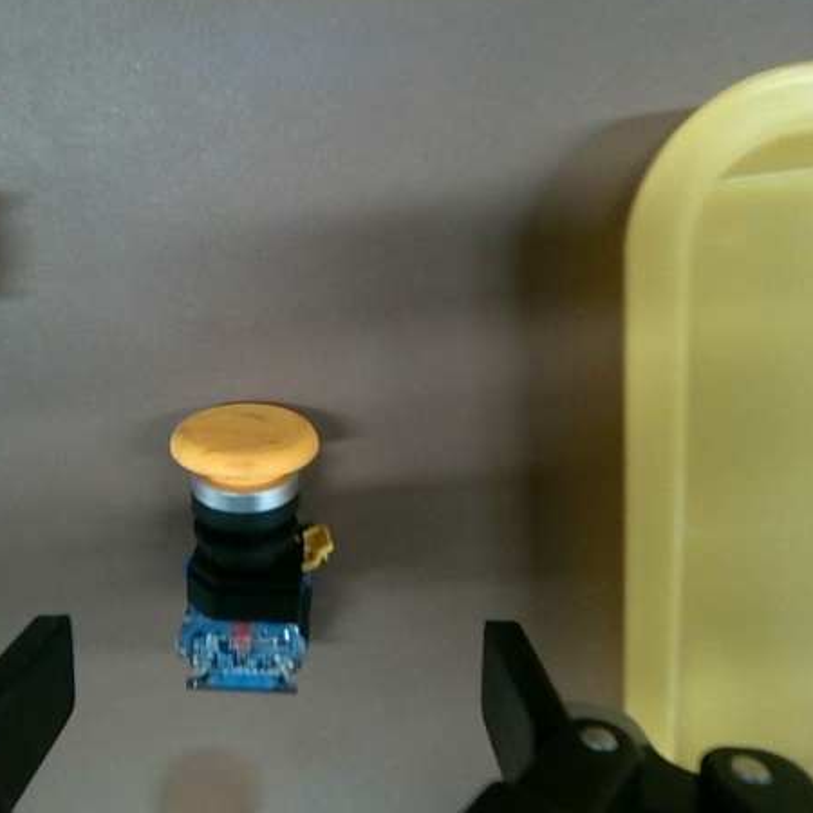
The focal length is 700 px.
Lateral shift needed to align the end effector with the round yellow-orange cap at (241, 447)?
left by 12 mm
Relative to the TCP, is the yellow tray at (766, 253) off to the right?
yes
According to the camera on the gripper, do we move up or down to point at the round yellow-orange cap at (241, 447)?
up
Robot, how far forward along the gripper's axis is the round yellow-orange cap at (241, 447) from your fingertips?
roughly 18 mm
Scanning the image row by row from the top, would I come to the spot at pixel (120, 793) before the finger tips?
no
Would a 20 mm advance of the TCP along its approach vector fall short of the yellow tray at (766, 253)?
yes
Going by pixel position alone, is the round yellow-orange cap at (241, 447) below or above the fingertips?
above
